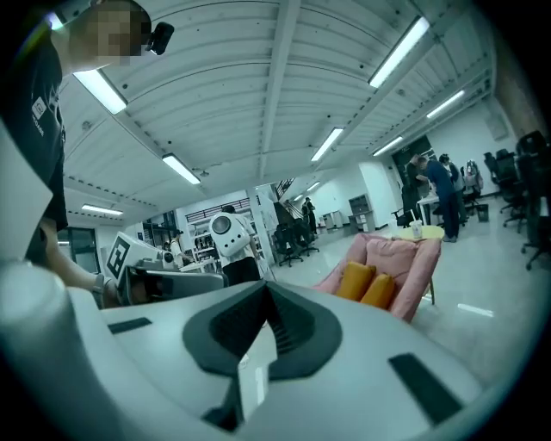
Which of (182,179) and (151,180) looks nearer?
(151,180)

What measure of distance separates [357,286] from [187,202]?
176.29 inches

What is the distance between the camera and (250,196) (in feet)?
13.556

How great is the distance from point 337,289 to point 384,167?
18.238ft

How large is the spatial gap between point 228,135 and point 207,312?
2.640 m

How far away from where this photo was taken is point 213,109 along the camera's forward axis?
144.2 centimetres

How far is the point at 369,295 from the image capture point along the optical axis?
18.32 inches

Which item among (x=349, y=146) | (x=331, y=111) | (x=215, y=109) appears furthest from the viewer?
(x=349, y=146)

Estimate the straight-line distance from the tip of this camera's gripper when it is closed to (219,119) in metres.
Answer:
2.345

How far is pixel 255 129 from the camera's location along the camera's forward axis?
2.116 m

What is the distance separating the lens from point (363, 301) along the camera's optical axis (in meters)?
0.484

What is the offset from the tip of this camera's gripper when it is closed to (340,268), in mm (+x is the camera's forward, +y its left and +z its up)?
(705, -507, -289)

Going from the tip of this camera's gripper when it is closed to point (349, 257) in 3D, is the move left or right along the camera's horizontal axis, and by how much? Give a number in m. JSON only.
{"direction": "right", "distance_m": 0.568}

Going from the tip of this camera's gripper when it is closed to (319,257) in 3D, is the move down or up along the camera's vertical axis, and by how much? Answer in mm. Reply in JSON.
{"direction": "down", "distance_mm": 922}

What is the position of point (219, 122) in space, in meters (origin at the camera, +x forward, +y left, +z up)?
(1.714, 0.781, 1.542)

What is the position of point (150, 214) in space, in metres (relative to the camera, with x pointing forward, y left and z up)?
(3.374, 3.890, 0.182)

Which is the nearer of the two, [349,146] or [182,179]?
[182,179]

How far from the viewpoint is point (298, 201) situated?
4453 millimetres

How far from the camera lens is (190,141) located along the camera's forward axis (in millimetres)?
1848

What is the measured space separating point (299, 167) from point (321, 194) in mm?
1221

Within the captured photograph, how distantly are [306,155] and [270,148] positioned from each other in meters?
1.197

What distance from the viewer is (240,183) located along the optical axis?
405.3 centimetres

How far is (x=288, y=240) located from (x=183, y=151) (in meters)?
3.062

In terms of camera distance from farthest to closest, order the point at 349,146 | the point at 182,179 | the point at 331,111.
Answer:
the point at 349,146 → the point at 182,179 → the point at 331,111

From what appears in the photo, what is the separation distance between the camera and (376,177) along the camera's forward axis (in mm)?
3715

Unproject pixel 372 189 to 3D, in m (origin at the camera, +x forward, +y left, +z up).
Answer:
(3.641, -3.475, 1.028)

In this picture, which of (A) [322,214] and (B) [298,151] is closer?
(B) [298,151]
